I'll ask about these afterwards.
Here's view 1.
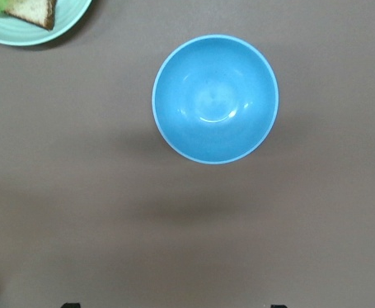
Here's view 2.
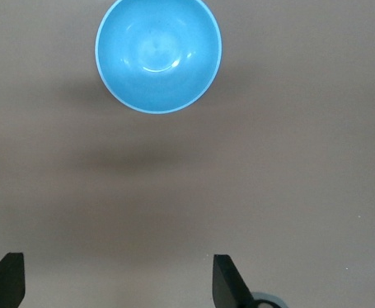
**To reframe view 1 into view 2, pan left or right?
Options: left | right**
right

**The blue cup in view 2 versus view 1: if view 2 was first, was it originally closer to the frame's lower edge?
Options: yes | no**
no

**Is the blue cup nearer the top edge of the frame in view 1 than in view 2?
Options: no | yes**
no

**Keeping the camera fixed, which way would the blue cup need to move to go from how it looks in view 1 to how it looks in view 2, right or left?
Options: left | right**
left

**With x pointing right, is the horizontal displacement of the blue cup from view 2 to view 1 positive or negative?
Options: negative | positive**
positive

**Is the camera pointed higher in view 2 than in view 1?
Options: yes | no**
no

